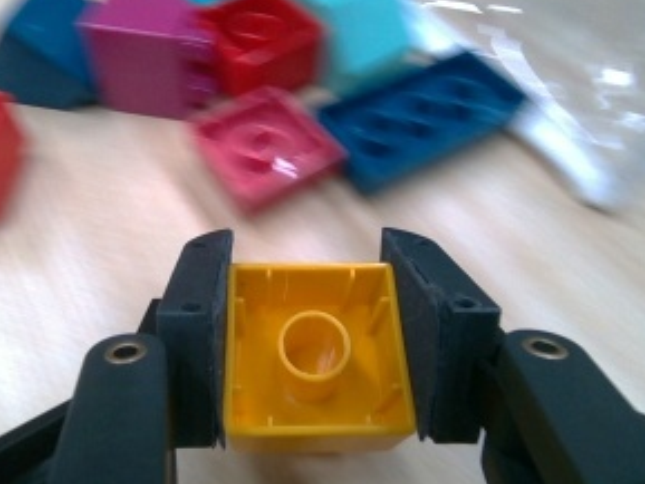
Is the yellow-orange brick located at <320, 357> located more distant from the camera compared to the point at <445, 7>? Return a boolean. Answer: false
